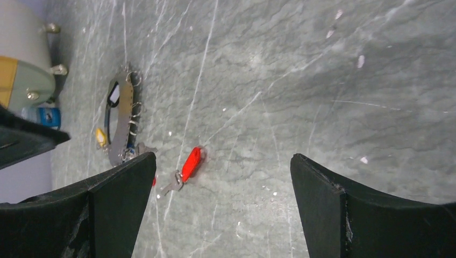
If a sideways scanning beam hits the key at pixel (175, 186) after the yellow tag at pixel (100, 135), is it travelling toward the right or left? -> right
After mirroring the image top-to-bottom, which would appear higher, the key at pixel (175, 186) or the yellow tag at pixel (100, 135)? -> the key
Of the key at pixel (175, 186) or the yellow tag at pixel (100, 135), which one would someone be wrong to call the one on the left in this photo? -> the key
